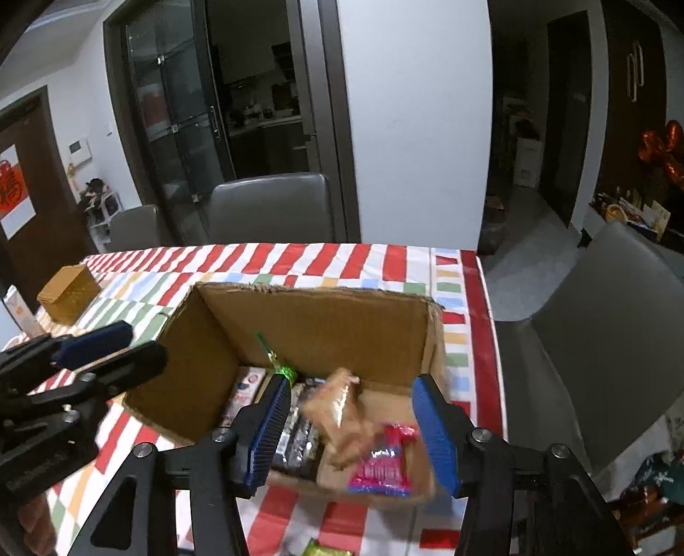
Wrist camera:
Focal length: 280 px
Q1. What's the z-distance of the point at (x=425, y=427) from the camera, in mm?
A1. Around 94 mm

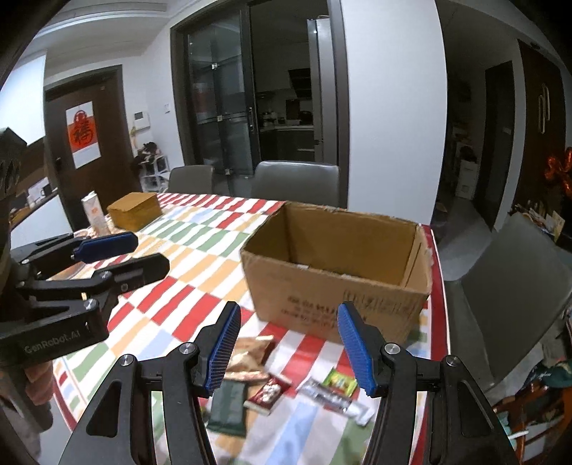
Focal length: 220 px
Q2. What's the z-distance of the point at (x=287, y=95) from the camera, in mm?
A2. Around 3158 mm

